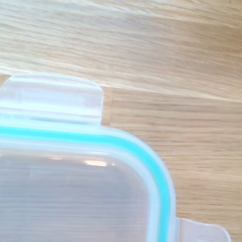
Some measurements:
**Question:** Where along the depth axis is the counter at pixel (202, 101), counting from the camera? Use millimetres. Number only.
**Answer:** 208

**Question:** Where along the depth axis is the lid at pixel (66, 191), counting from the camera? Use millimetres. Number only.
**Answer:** 203

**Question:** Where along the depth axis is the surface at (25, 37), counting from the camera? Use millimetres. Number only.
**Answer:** 201

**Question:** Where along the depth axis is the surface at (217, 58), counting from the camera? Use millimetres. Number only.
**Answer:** 209

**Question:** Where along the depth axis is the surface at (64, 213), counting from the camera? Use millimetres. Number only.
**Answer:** 202

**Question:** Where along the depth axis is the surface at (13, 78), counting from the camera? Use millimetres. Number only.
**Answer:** 201

